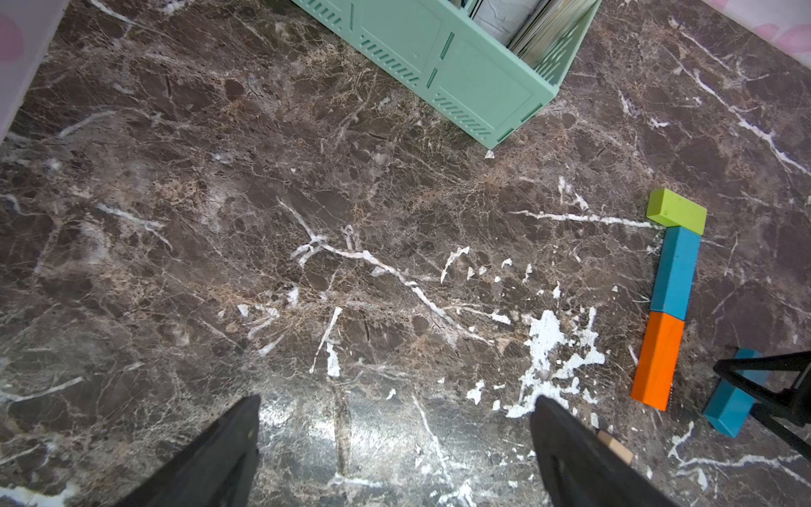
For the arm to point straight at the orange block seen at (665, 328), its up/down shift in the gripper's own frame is 0.11 meters down.
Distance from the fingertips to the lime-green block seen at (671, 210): 0.37 meters.
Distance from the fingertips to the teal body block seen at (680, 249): 0.37 meters.
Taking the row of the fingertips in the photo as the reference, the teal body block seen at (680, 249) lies above it.
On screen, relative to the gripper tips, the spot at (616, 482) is lower.
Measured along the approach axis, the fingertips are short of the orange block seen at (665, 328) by 0.16 meters.
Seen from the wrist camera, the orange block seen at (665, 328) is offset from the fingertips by 0.28 meters right.
